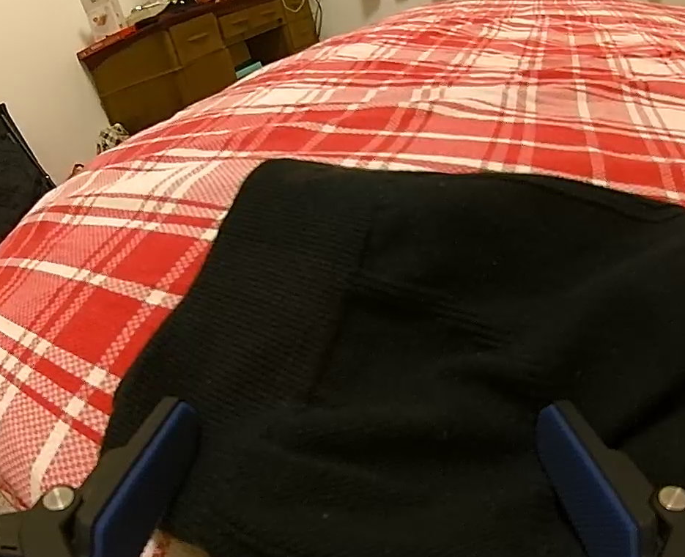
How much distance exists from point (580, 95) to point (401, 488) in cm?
32.0

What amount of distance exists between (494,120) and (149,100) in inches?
69.47

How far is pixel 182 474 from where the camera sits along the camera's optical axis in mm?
100

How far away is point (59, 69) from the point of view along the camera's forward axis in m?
1.530

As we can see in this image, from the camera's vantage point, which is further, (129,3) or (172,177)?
(129,3)

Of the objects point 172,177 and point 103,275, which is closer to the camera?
point 103,275

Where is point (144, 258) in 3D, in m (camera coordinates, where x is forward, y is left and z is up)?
(0.188, 0.089, 0.009)

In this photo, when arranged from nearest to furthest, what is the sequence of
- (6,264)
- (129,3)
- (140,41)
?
(6,264) → (140,41) → (129,3)

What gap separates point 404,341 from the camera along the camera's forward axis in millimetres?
127

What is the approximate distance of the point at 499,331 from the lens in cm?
12.2

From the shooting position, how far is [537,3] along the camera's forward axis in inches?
34.41

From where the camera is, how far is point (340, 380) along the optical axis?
12.1cm

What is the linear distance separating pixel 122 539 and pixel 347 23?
2610 millimetres

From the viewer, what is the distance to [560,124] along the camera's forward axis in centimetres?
24.9

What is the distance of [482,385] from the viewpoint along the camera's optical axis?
0.371ft

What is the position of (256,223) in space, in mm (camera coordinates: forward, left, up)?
(159, 31, 20)

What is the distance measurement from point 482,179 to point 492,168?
0.231 ft

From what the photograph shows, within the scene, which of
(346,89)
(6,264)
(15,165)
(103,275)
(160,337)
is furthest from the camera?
(15,165)

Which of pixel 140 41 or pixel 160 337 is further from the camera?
pixel 140 41

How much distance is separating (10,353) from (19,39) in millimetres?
1987

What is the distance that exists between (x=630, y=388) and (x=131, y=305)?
0.576ft

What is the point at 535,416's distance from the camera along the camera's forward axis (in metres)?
0.107

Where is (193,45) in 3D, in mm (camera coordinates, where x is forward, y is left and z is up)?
(1545, 604, 925)
